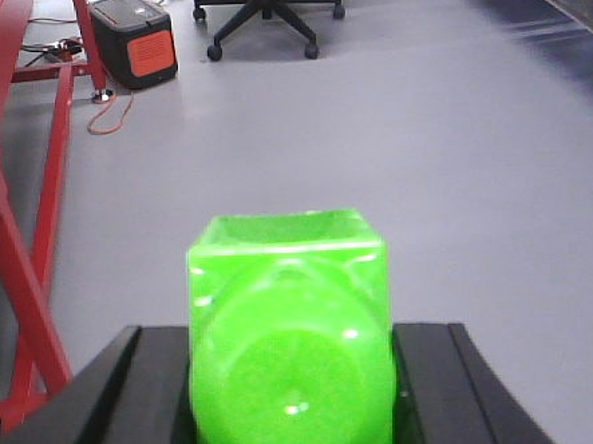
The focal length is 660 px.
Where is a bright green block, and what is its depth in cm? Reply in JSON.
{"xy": [293, 376], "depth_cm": 8.8}
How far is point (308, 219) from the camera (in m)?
0.119
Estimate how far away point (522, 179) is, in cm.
191.7
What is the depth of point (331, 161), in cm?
200.5
